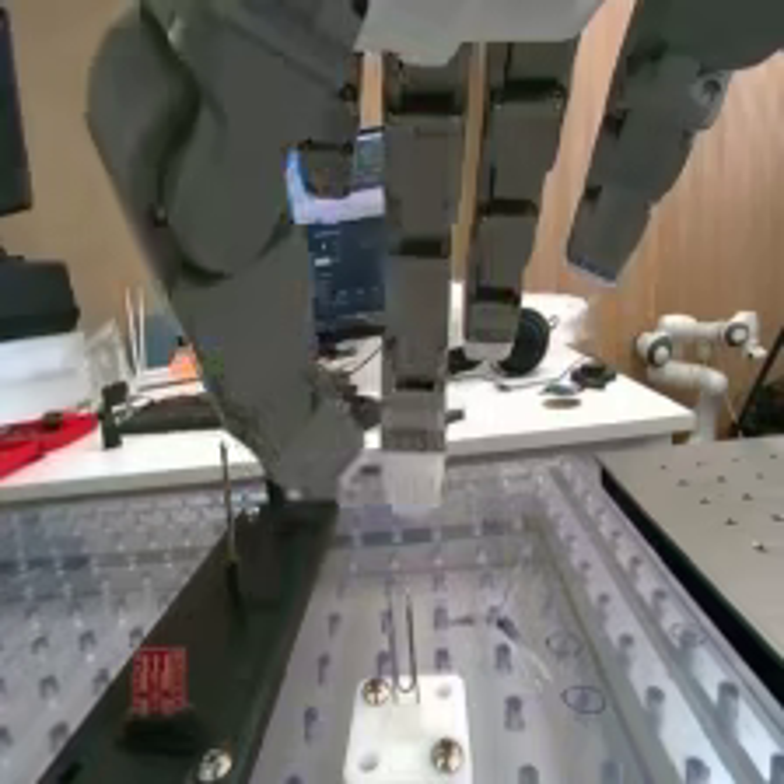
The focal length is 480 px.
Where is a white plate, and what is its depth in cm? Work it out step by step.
Pixel: (407, 743)
Edge pixels: (351, 729), (467, 729)
Size in the image = 467 - 351 = 116 px
True size ≈ 3.8 cm
Distance = focal length · true size / size in the image = 480 · 3.8 / 116 = 15.7 cm
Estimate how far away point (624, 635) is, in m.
0.196
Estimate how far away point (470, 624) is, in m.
0.213
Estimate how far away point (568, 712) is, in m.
0.166
